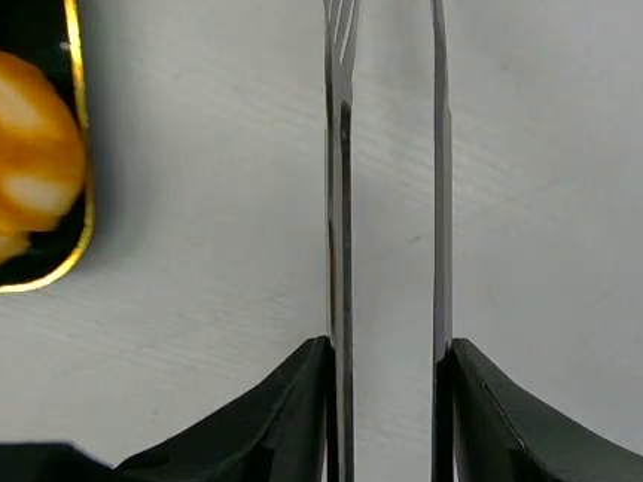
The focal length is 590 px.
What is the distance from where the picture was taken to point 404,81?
9.08 inches

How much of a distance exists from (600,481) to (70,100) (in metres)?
0.22

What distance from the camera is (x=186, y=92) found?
0.23m

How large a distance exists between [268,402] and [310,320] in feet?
0.46

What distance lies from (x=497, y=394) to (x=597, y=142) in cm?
16.5

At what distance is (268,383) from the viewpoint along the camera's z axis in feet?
0.37

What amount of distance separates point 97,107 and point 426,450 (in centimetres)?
19.1

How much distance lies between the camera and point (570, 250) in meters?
0.23

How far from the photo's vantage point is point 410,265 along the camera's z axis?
9.33 inches

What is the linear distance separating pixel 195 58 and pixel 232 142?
34 millimetres

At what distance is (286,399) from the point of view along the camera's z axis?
0.10m

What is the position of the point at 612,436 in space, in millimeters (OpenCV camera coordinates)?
(127, 86, 239)

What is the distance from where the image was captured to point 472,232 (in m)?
0.23

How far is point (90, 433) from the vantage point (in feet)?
0.82

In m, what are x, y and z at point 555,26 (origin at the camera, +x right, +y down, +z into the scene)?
(0.093, -0.086, 0.225)

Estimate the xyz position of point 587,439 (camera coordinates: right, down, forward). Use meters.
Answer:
(0.039, 0.030, 0.082)

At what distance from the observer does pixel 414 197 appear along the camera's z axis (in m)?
0.23

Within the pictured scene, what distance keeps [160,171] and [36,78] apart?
52mm
